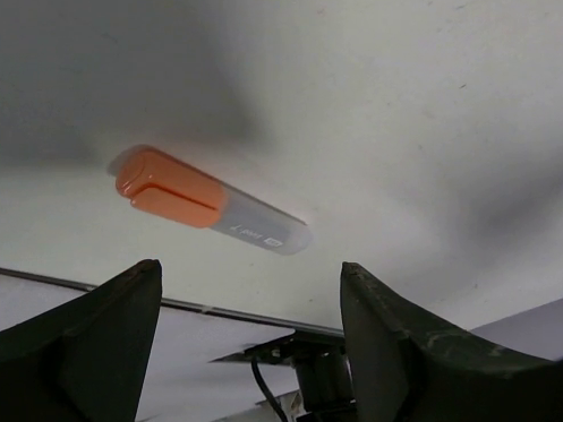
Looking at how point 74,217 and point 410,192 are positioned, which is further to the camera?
point 410,192

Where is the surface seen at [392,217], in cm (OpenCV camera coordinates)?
(6.8, 0.4, 27.4)

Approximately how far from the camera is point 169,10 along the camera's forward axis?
0.125 metres

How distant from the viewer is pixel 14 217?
0.191 metres

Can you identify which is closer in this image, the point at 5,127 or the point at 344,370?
the point at 5,127

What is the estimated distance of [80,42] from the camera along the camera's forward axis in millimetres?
127

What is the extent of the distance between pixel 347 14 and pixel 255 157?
0.072 meters

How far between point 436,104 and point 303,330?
1.059 feet

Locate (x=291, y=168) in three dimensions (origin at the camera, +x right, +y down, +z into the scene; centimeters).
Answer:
(0.4, -2.0, 20.4)

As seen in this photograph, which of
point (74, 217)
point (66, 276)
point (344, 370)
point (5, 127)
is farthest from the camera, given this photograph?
point (344, 370)

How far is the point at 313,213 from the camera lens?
247mm

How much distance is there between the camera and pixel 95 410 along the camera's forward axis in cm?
9.2

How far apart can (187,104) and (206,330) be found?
268 millimetres

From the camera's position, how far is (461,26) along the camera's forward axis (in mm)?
155

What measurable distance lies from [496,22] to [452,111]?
0.146 feet

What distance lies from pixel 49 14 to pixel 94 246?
13.5 centimetres

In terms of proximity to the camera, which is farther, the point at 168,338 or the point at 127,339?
the point at 168,338

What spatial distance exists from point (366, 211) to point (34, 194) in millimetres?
170

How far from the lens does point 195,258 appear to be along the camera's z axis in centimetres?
26.4

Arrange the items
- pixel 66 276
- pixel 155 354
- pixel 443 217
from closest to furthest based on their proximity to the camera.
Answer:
pixel 66 276 < pixel 443 217 < pixel 155 354

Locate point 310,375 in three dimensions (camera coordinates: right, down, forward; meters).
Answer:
(0.033, 0.188, 0.506)

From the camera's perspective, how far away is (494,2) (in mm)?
149

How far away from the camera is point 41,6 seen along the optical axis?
11.5 cm
